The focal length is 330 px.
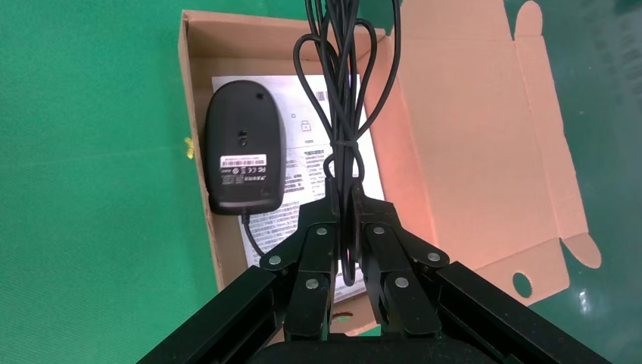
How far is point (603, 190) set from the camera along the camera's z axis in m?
0.465

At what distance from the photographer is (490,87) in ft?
1.125

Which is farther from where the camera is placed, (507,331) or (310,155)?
(310,155)

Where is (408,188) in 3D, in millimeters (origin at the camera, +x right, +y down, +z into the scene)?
(81, 3, 312)

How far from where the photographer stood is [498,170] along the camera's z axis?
335mm

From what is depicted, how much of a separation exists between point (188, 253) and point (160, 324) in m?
0.051

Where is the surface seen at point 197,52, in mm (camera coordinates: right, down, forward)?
(-101, -107, 264)

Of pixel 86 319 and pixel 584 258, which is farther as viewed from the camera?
pixel 584 258

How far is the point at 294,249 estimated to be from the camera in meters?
0.107

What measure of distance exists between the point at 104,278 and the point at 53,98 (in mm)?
128

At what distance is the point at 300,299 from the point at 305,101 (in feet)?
0.855

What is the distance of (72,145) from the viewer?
0.735 ft

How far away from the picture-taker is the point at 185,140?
0.260m

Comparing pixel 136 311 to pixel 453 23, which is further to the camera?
pixel 453 23

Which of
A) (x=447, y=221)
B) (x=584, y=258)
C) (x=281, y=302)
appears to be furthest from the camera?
(x=584, y=258)

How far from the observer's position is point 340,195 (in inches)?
5.37

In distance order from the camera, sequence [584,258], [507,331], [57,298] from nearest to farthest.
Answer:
[507,331], [57,298], [584,258]

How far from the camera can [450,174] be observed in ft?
1.015

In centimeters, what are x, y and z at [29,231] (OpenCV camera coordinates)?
(-18.4, 2.9, 20.5)

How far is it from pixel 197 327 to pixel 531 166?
38.3 cm

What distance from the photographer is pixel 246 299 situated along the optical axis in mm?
85

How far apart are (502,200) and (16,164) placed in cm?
39.7

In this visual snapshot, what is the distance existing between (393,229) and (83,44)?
261mm
